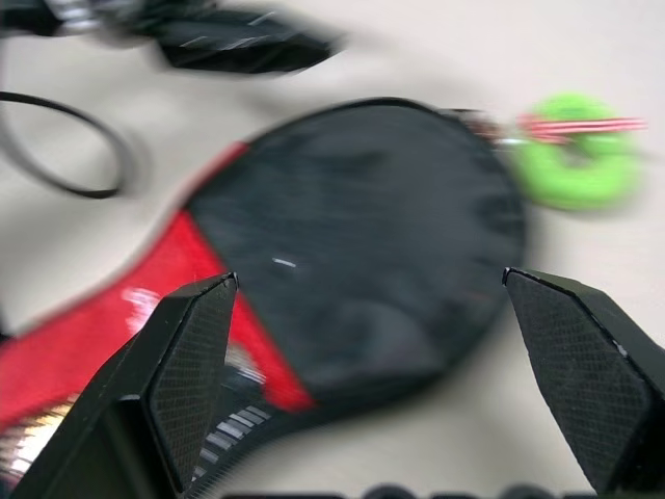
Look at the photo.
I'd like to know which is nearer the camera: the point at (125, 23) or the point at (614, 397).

the point at (614, 397)

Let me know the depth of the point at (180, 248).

9.0 inches

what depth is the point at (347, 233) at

8.3 inches

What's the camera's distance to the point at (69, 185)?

10.8 inches

